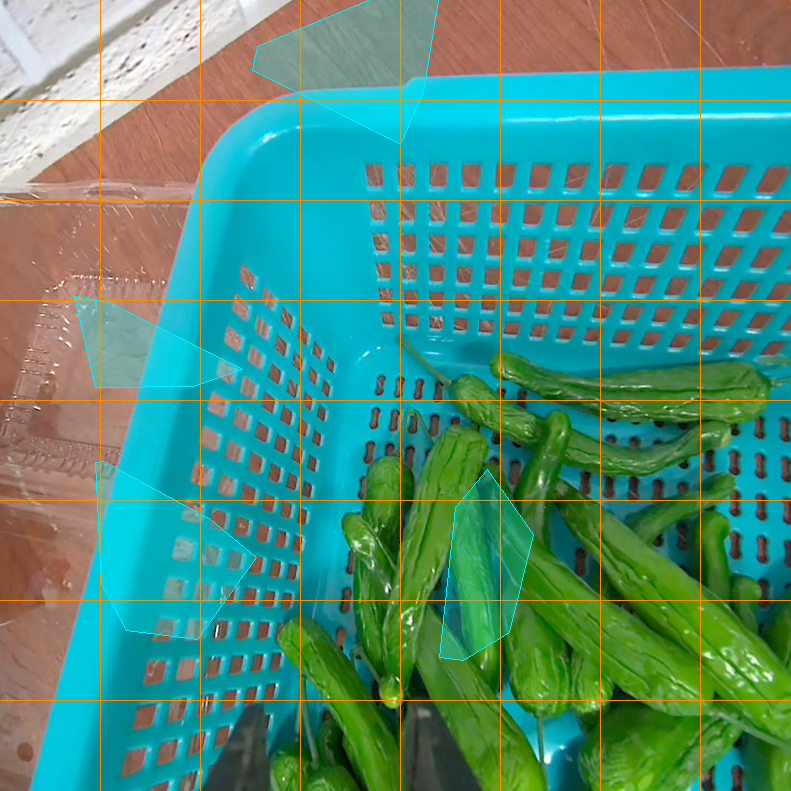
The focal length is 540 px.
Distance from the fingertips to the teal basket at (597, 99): 6.2 in.
